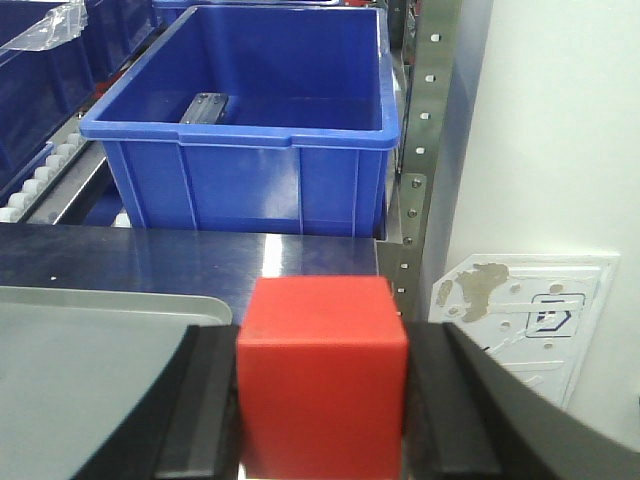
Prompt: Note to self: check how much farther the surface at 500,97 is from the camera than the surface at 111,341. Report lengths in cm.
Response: 27.9

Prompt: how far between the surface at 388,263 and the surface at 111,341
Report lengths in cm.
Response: 32.9

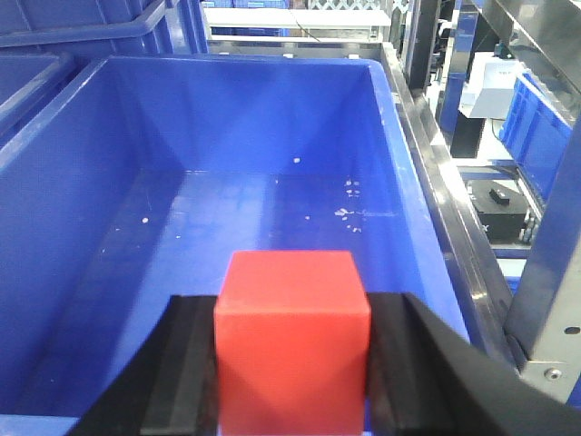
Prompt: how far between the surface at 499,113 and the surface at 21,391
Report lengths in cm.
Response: 149.9

